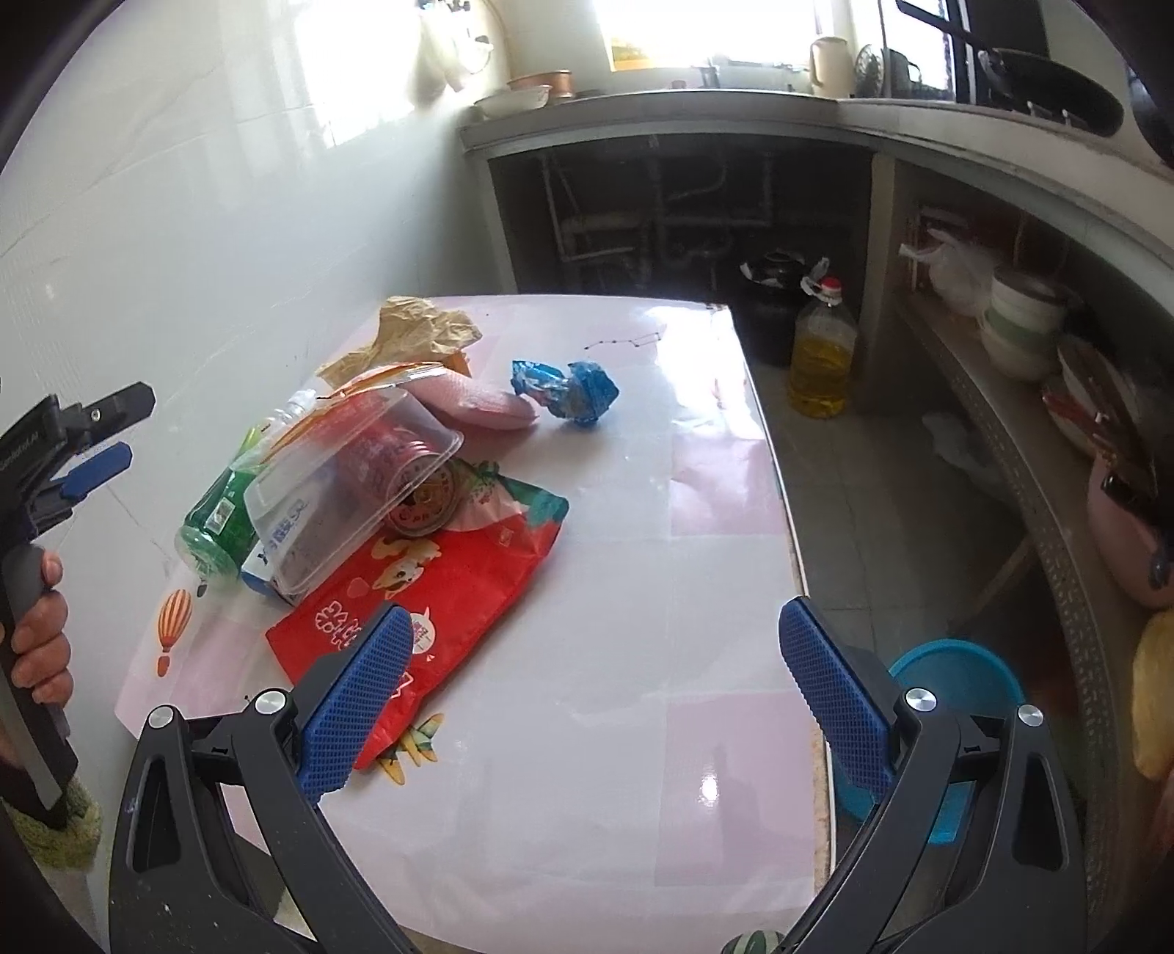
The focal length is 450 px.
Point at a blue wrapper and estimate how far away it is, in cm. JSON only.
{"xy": [569, 389], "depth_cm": 34.4}
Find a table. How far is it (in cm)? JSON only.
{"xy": [625, 588], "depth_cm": 25.3}
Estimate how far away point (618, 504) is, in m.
0.300
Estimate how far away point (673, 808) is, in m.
0.163
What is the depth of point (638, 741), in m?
0.190
